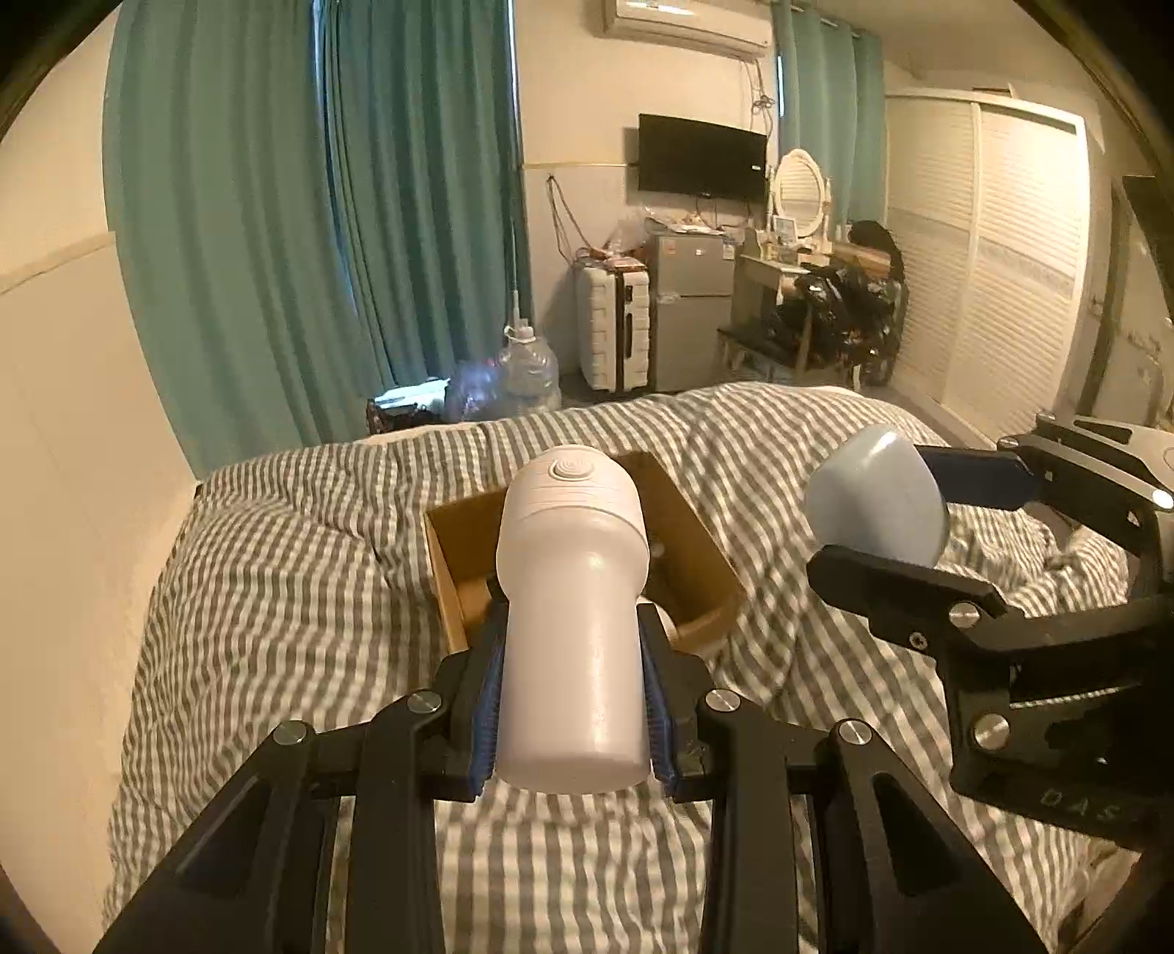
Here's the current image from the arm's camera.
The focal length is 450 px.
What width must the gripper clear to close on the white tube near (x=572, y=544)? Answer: 0.029 metres
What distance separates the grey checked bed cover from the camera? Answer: The grey checked bed cover sits about 0.373 metres away.
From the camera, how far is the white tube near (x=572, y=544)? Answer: That's 0.108 metres.
